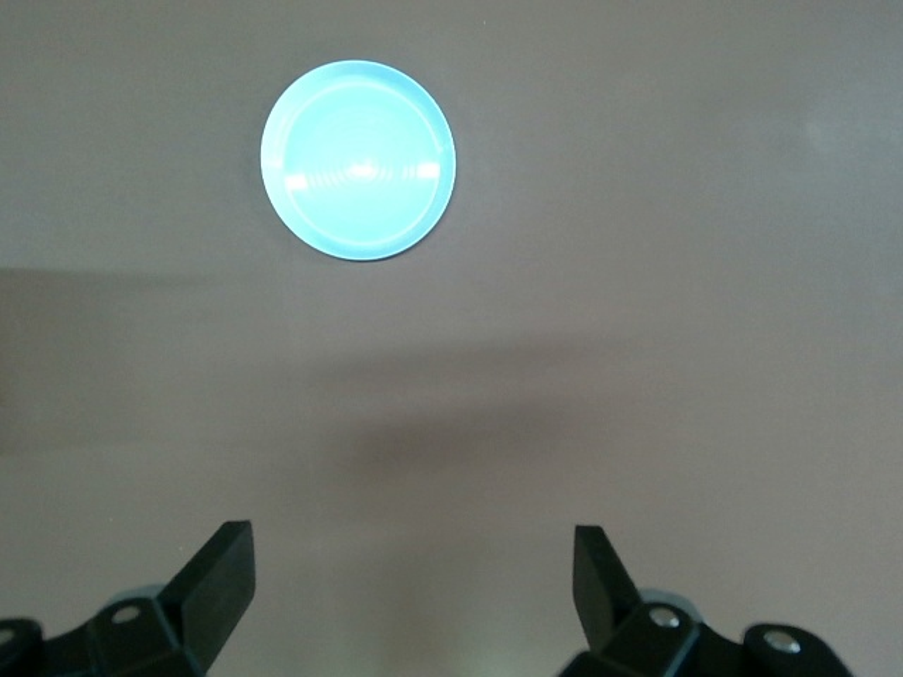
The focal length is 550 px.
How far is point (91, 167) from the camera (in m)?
0.52
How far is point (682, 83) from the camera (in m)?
0.55
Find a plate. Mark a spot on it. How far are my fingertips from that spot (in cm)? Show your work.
Where the fingertips would meet: pixel (419, 539), depth ≈ 16.4 cm
Plate: pixel (356, 144), depth ≈ 52.9 cm
Forward = object depth − fingertip depth = 52.9 − 16.4 = 36.5 cm
Right of the fingertips ≈ -8.5 cm
Down from the fingertips ≈ -25.1 cm
Distance = √(forward² + right² + down²) = √(36.5² + (-8.5)² + (-25.1)²) = 45.1 cm
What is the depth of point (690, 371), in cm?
60.3
